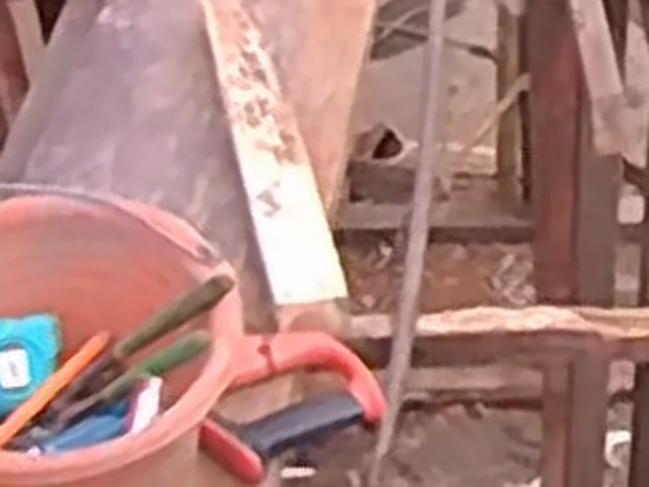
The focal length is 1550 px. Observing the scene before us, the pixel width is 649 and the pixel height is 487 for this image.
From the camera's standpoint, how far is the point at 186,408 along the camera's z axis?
3.041ft

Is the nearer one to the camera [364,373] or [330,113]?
[364,373]

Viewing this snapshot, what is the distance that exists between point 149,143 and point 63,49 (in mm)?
314

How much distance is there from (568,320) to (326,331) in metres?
0.200

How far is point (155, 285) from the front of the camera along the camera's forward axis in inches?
43.29

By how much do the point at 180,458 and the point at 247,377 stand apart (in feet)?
0.450

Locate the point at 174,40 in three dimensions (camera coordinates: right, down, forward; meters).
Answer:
(-0.149, -0.201, 1.524)

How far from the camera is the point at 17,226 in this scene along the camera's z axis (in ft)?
3.534

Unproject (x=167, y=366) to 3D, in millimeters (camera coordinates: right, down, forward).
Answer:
(-98, 77, 971)

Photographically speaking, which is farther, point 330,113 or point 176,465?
point 330,113

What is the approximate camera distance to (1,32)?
1978 millimetres

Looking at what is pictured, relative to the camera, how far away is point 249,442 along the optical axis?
1.090 metres

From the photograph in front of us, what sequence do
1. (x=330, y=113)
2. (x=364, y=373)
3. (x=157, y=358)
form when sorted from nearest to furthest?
(x=157, y=358) → (x=364, y=373) → (x=330, y=113)

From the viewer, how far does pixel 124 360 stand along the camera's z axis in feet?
3.363

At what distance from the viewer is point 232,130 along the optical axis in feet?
4.467

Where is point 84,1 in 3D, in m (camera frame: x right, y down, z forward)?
(-0.289, -0.291, 1.843)

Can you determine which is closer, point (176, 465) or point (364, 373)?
point (176, 465)

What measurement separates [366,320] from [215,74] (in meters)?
0.329

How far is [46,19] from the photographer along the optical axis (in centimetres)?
191.7

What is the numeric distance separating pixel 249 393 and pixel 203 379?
0.711 ft

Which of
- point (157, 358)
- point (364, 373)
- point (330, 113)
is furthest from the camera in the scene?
point (330, 113)

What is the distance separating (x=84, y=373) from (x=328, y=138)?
0.417m

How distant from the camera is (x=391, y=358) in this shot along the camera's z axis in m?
1.219
